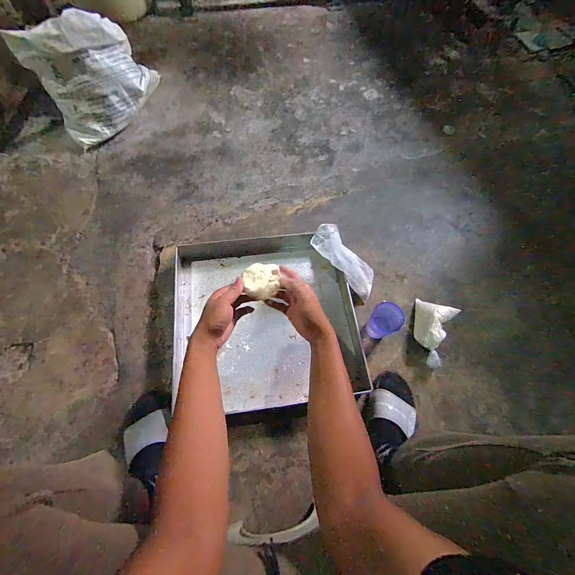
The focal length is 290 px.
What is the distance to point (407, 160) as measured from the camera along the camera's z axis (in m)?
1.039

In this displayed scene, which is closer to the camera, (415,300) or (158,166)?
(415,300)

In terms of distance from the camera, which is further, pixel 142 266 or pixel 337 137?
pixel 337 137

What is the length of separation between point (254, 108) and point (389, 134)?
0.530 m

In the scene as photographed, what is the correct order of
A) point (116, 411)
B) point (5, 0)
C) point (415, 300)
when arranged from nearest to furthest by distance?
point (116, 411), point (415, 300), point (5, 0)

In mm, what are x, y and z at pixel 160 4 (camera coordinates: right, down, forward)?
(-611, -1360, 1399)

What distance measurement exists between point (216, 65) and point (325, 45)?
503 mm

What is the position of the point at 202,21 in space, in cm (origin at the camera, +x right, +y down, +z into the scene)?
(-39.5, -123.7, 135.4)

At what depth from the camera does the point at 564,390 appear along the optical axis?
2.080ft

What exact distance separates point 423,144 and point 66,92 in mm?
1224

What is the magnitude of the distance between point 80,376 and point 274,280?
561mm

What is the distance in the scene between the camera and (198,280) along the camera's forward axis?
82.2 centimetres

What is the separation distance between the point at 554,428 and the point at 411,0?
1.722 m

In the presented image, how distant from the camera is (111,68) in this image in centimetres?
89.9

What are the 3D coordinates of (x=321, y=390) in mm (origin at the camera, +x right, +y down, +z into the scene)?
(53, 161, 454)

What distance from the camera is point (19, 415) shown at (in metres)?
0.677

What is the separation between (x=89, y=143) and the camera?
0.987m

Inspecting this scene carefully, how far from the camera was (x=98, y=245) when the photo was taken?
0.861 meters

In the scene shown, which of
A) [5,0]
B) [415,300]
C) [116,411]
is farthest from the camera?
[5,0]

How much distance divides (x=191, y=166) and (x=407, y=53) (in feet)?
3.611

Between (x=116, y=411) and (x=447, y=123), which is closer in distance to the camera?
(x=116, y=411)

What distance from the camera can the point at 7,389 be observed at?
70.3 cm

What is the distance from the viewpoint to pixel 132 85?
0.952 m
